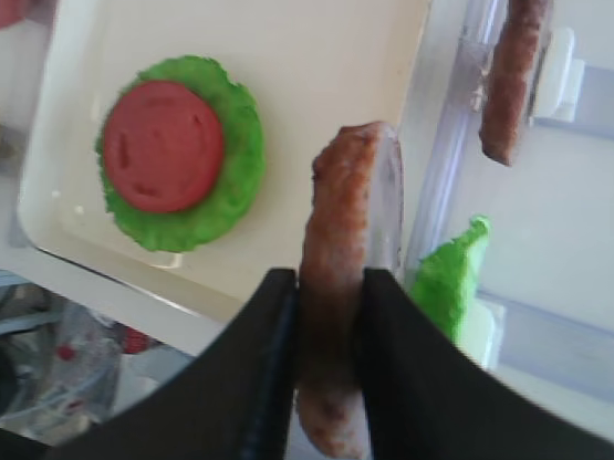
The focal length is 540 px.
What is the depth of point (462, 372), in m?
0.077
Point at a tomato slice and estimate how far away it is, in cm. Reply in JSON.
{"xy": [163, 134], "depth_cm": 33.0}
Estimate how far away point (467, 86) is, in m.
0.299
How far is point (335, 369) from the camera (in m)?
0.110
